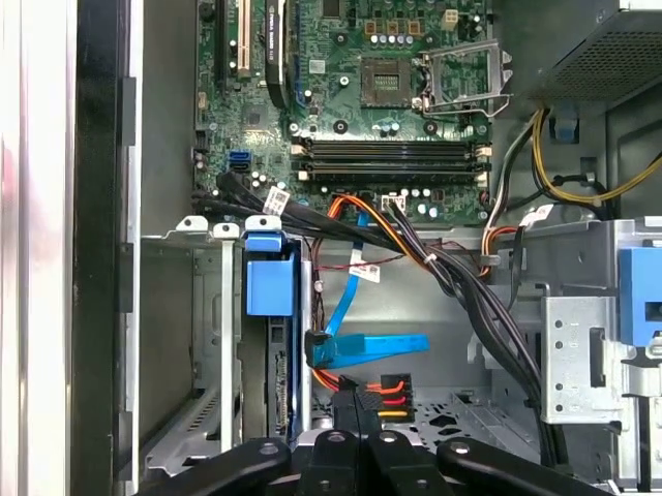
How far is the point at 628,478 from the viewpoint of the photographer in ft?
0.653

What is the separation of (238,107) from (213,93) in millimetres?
24

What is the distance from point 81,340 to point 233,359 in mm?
67

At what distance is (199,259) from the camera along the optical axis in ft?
1.144

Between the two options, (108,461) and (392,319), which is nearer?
(108,461)

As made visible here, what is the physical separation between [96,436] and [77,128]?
0.135 meters

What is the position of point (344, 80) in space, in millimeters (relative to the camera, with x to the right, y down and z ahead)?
(14, -143, 340)

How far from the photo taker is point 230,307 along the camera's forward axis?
0.652 ft

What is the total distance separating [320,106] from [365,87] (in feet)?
0.135

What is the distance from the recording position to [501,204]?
334mm

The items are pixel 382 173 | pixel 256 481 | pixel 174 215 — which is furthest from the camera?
pixel 382 173

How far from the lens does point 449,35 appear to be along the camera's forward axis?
1.125 ft

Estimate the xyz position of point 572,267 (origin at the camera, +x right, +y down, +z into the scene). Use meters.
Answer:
(0.137, 0.008, 0.229)

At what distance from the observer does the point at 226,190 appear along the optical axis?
302mm

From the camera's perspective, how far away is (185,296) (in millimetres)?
328

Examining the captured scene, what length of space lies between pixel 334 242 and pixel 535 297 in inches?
6.89

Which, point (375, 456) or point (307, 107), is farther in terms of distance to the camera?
point (307, 107)

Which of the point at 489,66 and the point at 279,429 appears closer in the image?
the point at 279,429

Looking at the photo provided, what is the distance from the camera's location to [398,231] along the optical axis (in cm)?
29.2

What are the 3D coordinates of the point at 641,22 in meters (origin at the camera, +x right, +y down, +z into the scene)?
(0.164, -0.121, 0.213)

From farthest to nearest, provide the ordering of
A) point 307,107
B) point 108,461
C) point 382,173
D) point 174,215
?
point 307,107 > point 382,173 > point 174,215 > point 108,461

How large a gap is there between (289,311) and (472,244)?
20.6 cm

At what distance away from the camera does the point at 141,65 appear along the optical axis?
0.188 metres
